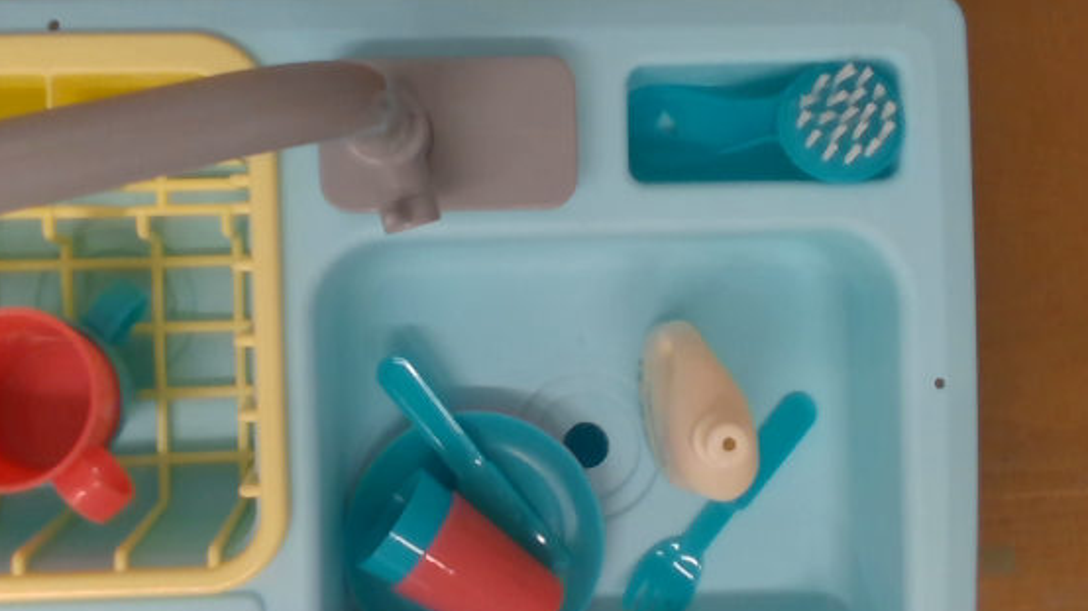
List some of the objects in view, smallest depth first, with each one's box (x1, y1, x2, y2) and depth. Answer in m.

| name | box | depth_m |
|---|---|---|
| beige bottle | [640, 320, 758, 501] | 0.376 |
| blue brush | [630, 63, 905, 183] | 0.398 |

